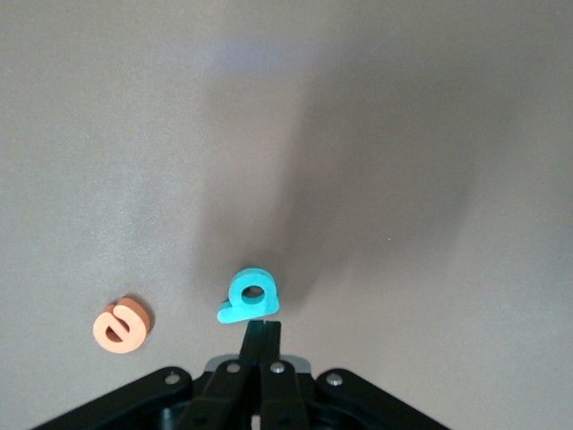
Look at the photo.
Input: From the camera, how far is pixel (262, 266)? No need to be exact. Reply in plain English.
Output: 0.18 metres, roughly.
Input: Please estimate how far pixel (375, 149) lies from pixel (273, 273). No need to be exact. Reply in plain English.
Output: It's about 0.08 metres.
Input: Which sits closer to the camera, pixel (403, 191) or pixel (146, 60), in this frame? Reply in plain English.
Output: Pixel (146, 60) is closer to the camera.
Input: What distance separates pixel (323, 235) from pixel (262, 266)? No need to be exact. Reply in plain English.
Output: Around 0.04 metres.
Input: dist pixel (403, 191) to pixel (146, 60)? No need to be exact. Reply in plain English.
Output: That's roughly 0.14 metres.
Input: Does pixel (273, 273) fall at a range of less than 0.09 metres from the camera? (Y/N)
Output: N
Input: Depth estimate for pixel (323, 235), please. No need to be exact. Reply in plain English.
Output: 0.18 metres or so.
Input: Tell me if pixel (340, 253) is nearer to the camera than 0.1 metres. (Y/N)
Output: N
